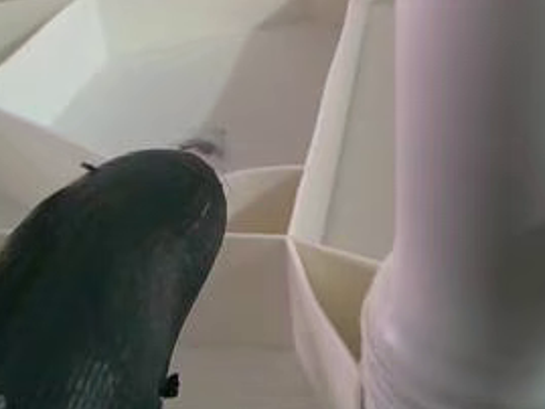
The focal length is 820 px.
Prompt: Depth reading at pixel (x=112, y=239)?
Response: The range from the camera to pixel (x=112, y=239) is 79 mm.

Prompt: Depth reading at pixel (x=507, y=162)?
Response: The range from the camera to pixel (x=507, y=162) is 86 mm.

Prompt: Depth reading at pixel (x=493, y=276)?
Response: The range from the camera to pixel (x=493, y=276) is 93 mm.

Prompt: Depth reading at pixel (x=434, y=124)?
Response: The range from the camera to pixel (x=434, y=124) is 88 mm.

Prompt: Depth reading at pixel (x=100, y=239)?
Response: The range from the camera to pixel (x=100, y=239) is 78 mm.

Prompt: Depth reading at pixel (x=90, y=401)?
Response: The range from the camera to pixel (x=90, y=401) is 70 mm.

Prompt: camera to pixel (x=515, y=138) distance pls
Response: The camera sees pixel (x=515, y=138) at a depth of 85 mm.

